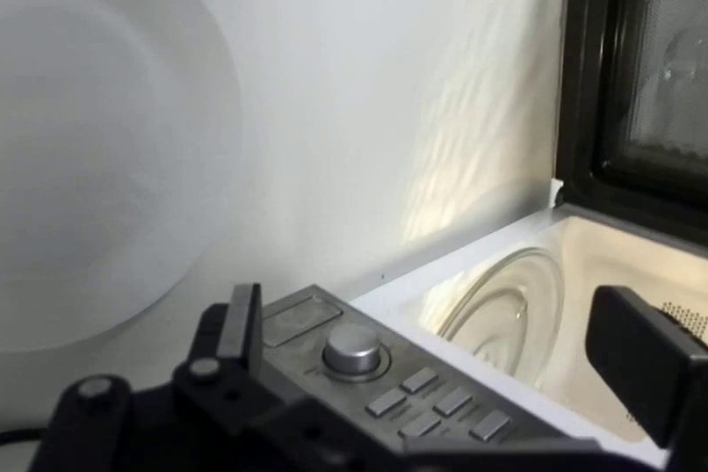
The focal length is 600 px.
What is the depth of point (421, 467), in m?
0.083
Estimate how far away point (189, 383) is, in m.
0.111
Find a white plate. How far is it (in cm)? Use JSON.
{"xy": [15, 136], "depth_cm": 26.1}
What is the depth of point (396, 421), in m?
0.298
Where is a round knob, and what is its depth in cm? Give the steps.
Location: (353, 349)
Edges: (325, 344), (379, 357)
Apparent size = √((379 − 325)² + (357 − 344)²) = 56 px
True size ≈ 3.1 cm
Distance = focal length × true size ÷ apparent size = 600 × 3.1 ÷ 56 = 33.2 cm
